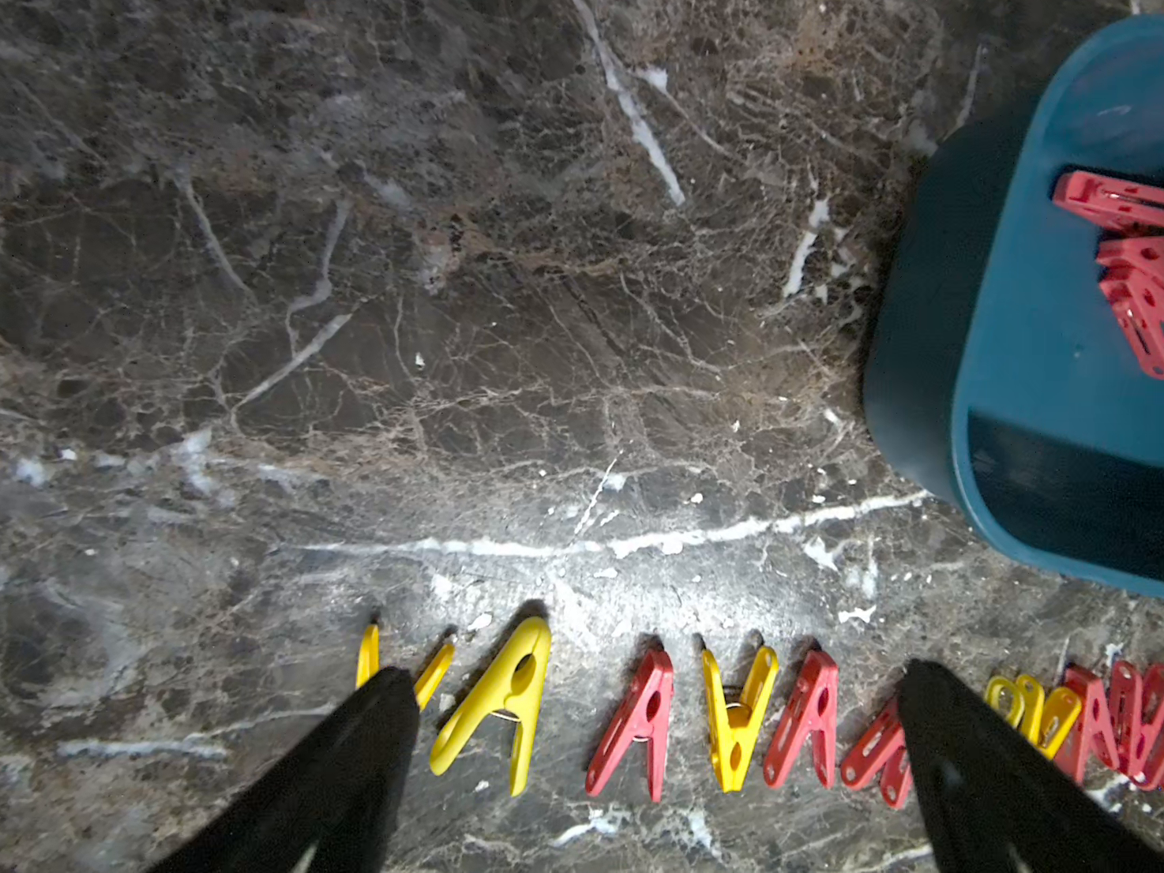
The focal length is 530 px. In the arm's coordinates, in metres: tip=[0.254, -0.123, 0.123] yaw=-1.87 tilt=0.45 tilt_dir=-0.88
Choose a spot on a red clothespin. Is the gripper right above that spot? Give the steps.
Red clothespin: pixel (641, 723)
Where the gripper would land: (577, 500)
Error right in the image ~ 0.022 m
Error up in the image ~ -0.081 m
Image right, in the arm's axes = (cos(yaw), sin(yaw)) = (cos(-1.87), sin(-1.87)) = (-0.295, -0.956)
Image up, in the arm's axes = (-sin(yaw), cos(yaw)) = (0.956, -0.295)
Move = error right * image right + error up * image up = 0.022 * (-0.295, -0.956) + (-0.081) * (0.956, -0.295) = (-0.084, 0.003) m
Target = tip + move = (0.254, -0.123) + (-0.084, 0.003) = (0.170, -0.120) m
Length of the move = sqrt((-0.084)**2 + 0.003**2) = 0.084 m
Lined up (within 0.02 m)? 0.084 >= 0.02, so no
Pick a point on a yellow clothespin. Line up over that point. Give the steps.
Yellow clothespin: pixel (509, 687)
Where the gripper would land: (577, 500)
Error right in the image ~ -0.027 m
Error up in the image ~ -0.058 m
Image right, in the arm's axes = (cos(yaw), sin(yaw)) = (cos(-1.87), sin(-1.87)) = (-0.295, -0.956)
Image up, in the arm's axes = (-sin(yaw), cos(yaw)) = (0.956, -0.295)
Move = error right * image right + error up * image up = -0.027 * (-0.295, -0.956) + (-0.058) * (0.956, -0.295) = (-0.047, 0.043) m
Target = tip + move = (0.254, -0.123) + (-0.047, 0.043) = (0.207, -0.080) m
Length of the move = sqrt((-0.047)**2 + 0.043**2) = 0.064 m
Lined up already (within 0.02 m)? 0.064 >= 0.02, so no
